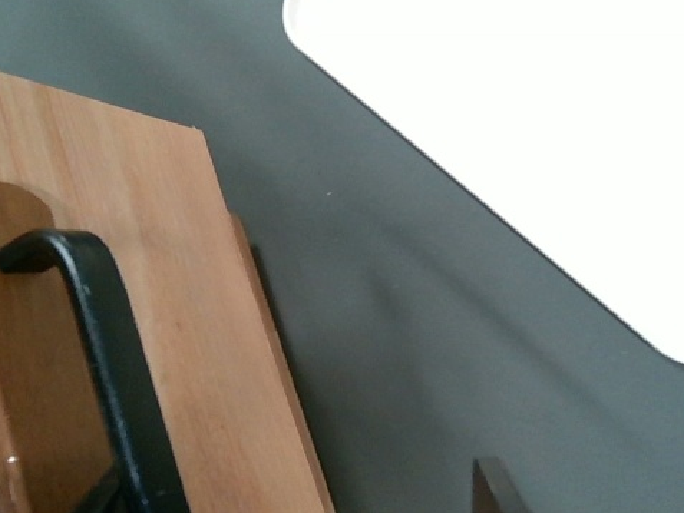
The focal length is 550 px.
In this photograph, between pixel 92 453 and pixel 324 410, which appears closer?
pixel 92 453

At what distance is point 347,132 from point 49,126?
0.805 ft

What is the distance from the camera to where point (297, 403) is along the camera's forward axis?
43.1 centimetres

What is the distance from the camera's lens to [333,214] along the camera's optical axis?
41.9 cm

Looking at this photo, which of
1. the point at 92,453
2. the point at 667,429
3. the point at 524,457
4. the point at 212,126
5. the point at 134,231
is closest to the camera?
the point at 92,453

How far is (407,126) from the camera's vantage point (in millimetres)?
386

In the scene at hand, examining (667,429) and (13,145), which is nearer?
(13,145)

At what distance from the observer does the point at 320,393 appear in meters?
0.43

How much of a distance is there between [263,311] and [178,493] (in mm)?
317

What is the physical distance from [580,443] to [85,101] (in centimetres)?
32.8

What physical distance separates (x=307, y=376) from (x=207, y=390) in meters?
0.24

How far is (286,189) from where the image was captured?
0.44 meters

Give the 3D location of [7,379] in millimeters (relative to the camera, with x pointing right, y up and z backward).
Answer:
(-89, -33, -144)

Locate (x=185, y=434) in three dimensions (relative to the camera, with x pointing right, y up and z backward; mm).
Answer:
(-53, -61, -186)

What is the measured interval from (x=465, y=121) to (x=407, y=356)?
6.53 inches

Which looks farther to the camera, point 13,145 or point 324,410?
point 324,410

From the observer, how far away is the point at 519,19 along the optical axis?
35.0 centimetres

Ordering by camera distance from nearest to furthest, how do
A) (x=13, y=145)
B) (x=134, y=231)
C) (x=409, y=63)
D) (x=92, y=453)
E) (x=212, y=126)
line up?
1. (x=92, y=453)
2. (x=13, y=145)
3. (x=134, y=231)
4. (x=409, y=63)
5. (x=212, y=126)

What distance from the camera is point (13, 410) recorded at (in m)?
0.14

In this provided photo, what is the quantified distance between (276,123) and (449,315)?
0.20 metres

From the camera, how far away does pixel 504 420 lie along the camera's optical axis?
0.36 meters

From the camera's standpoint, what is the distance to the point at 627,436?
0.33 metres

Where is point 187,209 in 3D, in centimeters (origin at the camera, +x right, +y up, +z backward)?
(-6.6, 2.0, -23.5)
